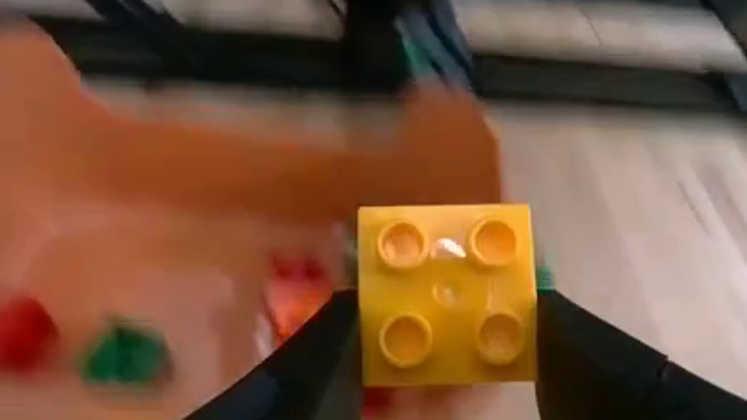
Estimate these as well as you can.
**Question:** The yellow block at (x=445, y=254) — how wide is it in reality? Answer in centimetres.
**Answer:** 3.1 cm

**Question:** More than 8 cm wide: is that true of the green block at (x=130, y=357)? True or false?
**Answer:** false

**Question:** Check which of the green block at (x=130, y=357) and the yellow block at (x=445, y=254) is farther from the camera.
**Answer:** the green block

